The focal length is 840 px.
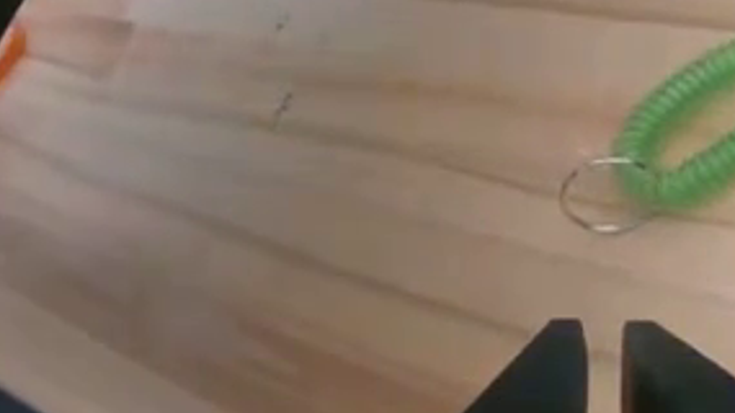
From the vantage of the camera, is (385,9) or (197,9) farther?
(197,9)

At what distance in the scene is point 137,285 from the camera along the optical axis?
1.015ft

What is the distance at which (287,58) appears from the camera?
31.1 cm

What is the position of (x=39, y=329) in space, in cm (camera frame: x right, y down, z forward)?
(-11.6, 4.5, 33.3)

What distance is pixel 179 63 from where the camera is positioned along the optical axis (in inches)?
13.71

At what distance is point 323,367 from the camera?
24.6 cm

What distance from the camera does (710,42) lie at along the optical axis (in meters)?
0.210

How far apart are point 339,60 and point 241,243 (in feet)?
0.229

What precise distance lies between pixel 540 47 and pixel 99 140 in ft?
0.635

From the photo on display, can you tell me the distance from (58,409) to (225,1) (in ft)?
0.532

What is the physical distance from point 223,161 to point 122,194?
4.9 cm

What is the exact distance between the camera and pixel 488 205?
234mm

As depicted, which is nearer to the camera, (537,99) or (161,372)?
(537,99)

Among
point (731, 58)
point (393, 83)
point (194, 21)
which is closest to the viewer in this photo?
point (731, 58)

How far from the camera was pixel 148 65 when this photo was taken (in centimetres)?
36.0

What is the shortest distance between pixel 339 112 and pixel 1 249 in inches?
6.54

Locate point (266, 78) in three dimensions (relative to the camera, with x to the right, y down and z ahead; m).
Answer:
(-0.034, -0.046, 0.313)

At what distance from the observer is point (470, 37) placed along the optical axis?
0.861 feet

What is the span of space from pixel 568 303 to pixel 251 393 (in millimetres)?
104

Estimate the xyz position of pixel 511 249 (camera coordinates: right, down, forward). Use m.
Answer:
(0.039, 0.011, 0.223)

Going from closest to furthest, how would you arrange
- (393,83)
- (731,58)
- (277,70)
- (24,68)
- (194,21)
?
(731,58)
(393,83)
(277,70)
(194,21)
(24,68)

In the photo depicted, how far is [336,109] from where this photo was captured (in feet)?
0.936

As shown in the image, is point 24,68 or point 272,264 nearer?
point 272,264
